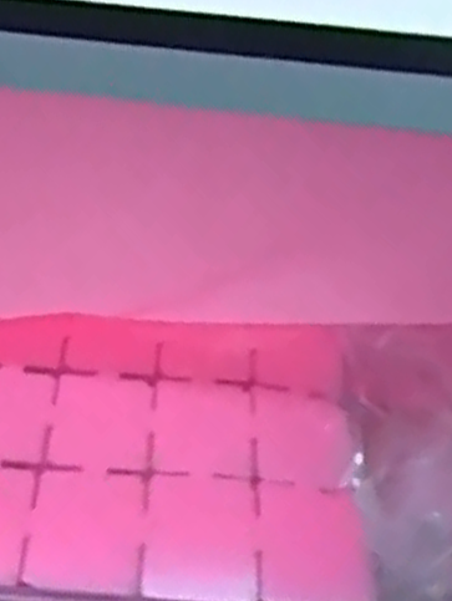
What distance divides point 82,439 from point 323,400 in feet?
0.666

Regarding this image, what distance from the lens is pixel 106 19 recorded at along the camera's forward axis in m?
0.419

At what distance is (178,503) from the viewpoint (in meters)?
0.686

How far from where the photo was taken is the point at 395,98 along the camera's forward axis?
0.478 meters

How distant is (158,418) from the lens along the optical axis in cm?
74.2

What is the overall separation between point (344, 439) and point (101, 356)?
213mm

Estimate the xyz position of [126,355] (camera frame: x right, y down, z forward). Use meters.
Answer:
(-0.085, 0.047, 0.787)

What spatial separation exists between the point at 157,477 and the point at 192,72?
0.356 m

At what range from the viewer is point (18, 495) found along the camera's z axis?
664mm

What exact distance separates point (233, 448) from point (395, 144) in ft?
0.967

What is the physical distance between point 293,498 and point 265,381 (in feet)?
0.387

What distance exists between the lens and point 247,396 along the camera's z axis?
77.5 centimetres

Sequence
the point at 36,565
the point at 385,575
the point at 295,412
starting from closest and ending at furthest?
the point at 36,565, the point at 385,575, the point at 295,412

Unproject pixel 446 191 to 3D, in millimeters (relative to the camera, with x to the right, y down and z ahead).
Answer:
(189, -95, 808)

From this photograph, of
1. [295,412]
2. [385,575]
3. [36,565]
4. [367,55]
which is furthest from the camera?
[295,412]

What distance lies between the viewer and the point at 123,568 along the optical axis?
25.12 inches

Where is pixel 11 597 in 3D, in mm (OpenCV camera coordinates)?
(-143, 199, 617)

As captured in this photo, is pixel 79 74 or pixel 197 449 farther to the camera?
pixel 197 449

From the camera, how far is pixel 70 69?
1.457ft

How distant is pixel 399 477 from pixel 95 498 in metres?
0.253

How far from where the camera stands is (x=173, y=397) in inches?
30.04

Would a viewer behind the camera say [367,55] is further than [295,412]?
No

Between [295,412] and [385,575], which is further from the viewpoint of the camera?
[295,412]
